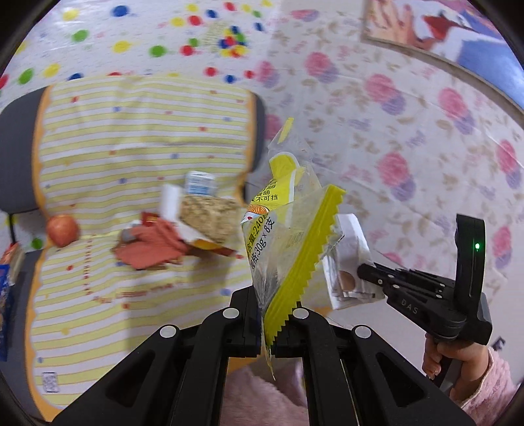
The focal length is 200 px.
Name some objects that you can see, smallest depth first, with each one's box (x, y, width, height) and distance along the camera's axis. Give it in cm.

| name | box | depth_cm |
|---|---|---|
| red cloth | [115, 218, 74, 51] | 30.7 |
| instant noodle block | [180, 195, 58, 48] | 36.7 |

